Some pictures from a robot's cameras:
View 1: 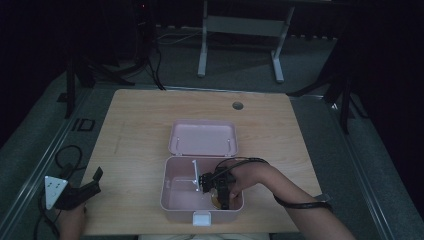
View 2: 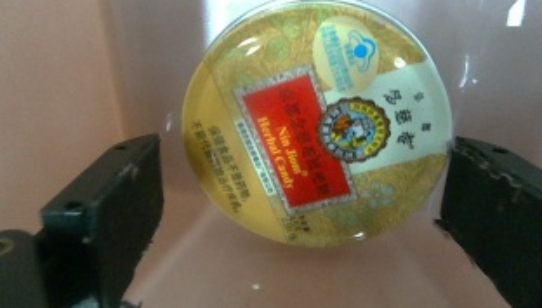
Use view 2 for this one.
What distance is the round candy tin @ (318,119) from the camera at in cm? The range from the camera to the round candy tin @ (318,119) is 9.5 cm.
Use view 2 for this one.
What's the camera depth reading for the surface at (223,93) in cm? Measured from the camera, the surface at (223,93) is 9.6 cm away.
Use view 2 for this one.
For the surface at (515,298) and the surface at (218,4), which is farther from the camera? Out of the surface at (515,298) and the surface at (218,4), the one further from the camera is the surface at (218,4).
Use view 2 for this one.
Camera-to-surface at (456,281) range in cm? Along the camera's viewing axis, the surface at (456,281) is 14.6 cm out.
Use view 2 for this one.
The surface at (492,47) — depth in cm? Looking through the camera, the surface at (492,47) is about 10.3 cm away.
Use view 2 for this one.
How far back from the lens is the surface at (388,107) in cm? Along the camera's viewing axis, the surface at (388,107) is 9.2 cm out.
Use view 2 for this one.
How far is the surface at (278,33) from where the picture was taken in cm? The distance between the lens and the surface at (278,33) is 8.7 cm.
